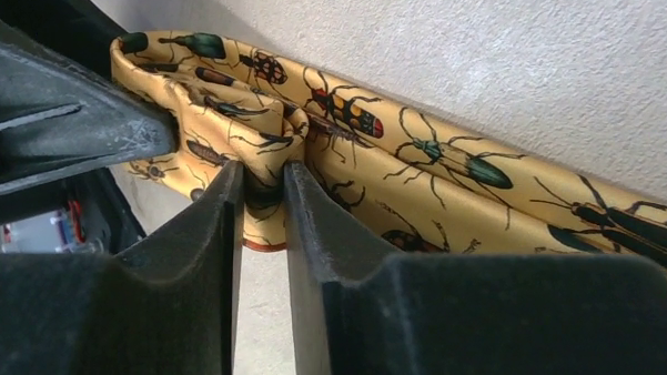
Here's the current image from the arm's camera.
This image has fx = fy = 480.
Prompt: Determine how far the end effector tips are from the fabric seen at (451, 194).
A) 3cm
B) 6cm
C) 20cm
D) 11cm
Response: B) 6cm

